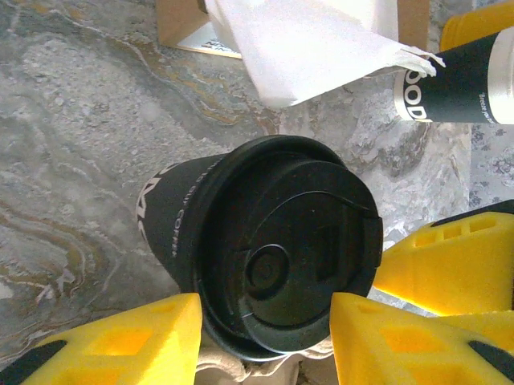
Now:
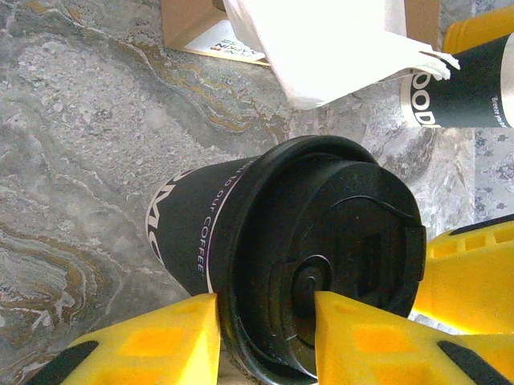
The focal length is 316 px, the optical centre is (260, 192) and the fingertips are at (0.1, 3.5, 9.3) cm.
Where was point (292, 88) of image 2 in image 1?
[265, 89]
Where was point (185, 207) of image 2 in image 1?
[166, 199]
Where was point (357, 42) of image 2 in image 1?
[337, 42]
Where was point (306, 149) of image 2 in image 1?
[269, 148]
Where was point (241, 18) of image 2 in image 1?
[220, 22]
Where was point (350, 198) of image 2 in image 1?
[306, 193]
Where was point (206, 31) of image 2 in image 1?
[196, 31]
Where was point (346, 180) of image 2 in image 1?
[302, 177]
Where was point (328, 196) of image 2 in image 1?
[283, 192]
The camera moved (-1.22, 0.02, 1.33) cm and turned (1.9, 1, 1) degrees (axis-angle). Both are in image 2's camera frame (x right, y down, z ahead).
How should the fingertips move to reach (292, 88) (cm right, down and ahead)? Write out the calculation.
In image 1: (265, 89)
Lens distortion: small
Without the rotation = (265, 89) rotated by (-1.9, -1, -1) degrees = (258, 100)
Parallax in x = 258 - 292 = -34 px
Pixels from centre = 258 - 260 = -2 px
Depth = (focal length · move right - pixels from centre · move ahead) / parallax = (316 · (-1.22) - (-2) · 1.33) / (-34) = (-385.52 - (-2.66)) / (-34) = -382.86 / (-34) = 11.3 cm
Right of the camera = (x - centre x) · depth / focal length = (292 - 260) · 11.3 / 316 = 1.1 cm
Down from the camera = (y - centre y) · depth / focal length = (88 - 192) · 11.3 / 316 = -3.7 cm
From the fingertips = (right, down, depth) - fingertips = (1.1, -3.7, 11.3) - (0.1, 3.5, 9.3) = (1.0, -7.2, 2.0) cm
Between the fingers? no
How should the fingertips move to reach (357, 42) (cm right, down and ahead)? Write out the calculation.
In image 1: (337, 42)
Lens distortion: small
Without the rotation = (337, 42) rotated by (-1.9, -1, -1) degrees = (328, 54)
Parallax in x = 328 - 357 = -29 px
Pixels from centre = 328 - 260 = 68 px
Depth = (focal length · move right - pixels from centre · move ahead) / parallax = (316 · (-1.22) - 68 · 1.33) / (-29) = (-385.52 - 90.44) / (-29) = -475.96 / (-29) = 16.4 cm
Right of the camera = (x - centre x) · depth / focal length = (357 - 260) · 16.4 / 316 = 5.0 cm
Down from the camera = (y - centre y) · depth / focal length = (42 - 192) · 16.4 / 316 = -7.8 cm
From the fingertips = (right, down, depth) - fingertips = (5.0, -7.8, 16.4) - (0.1, 3.5, 9.3) = (4.9, -11.3, 7.1) cm
Between the fingers? no
